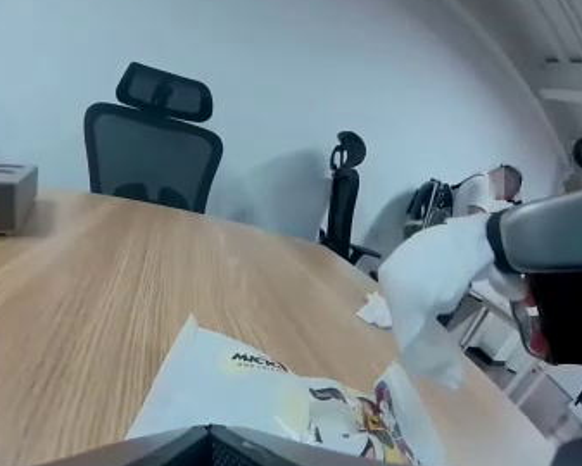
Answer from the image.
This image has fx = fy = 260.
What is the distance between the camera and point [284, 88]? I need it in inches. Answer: 57.1 inches
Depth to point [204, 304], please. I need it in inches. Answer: 9.0 inches
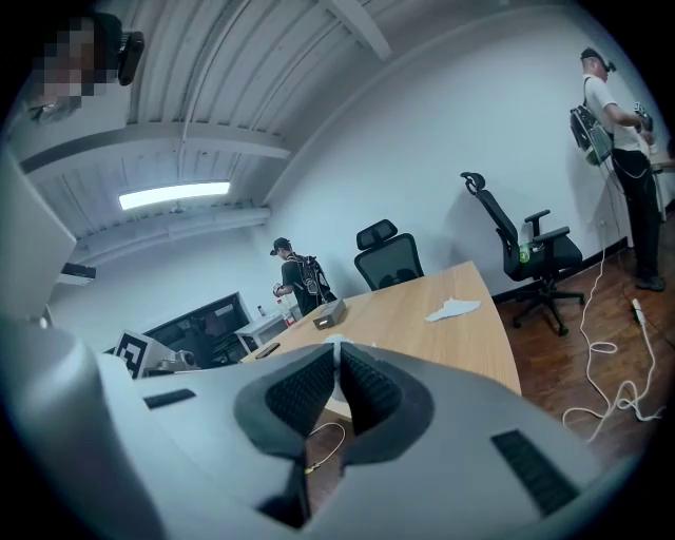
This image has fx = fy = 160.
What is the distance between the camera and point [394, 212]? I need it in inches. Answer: 61.3 inches
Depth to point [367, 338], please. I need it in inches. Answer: 21.3 inches
